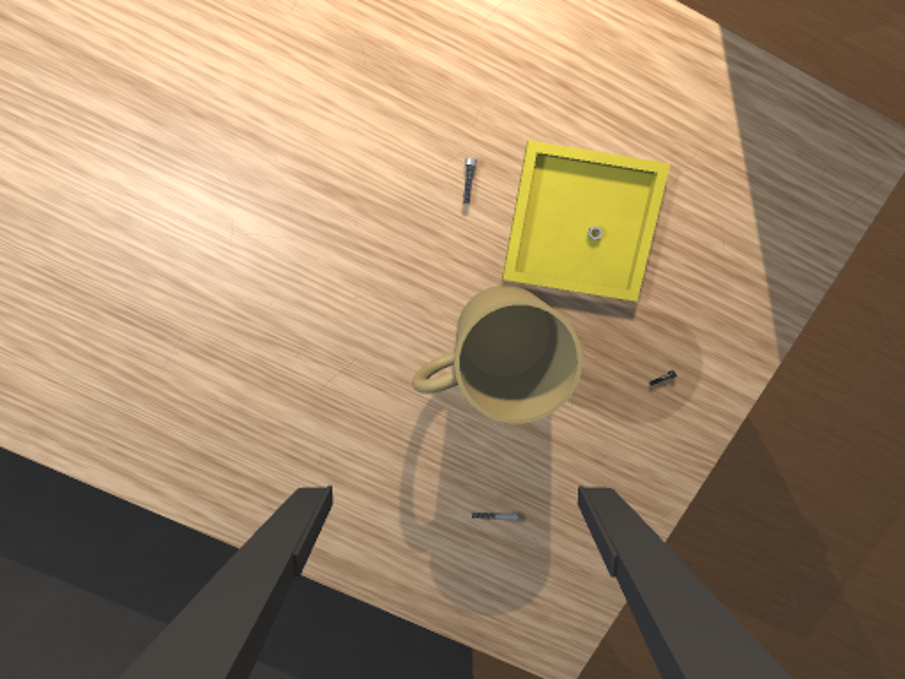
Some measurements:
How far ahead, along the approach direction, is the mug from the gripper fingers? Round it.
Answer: around 28 centimeters
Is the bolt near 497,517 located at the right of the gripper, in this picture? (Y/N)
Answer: Y
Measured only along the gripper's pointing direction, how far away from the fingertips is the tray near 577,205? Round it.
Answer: around 28 centimeters
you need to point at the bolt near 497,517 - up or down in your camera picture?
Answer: down
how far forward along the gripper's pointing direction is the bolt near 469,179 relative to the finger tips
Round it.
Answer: around 27 centimeters
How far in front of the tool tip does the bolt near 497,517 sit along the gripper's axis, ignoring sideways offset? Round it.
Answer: around 27 centimeters
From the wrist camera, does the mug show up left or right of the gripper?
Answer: right
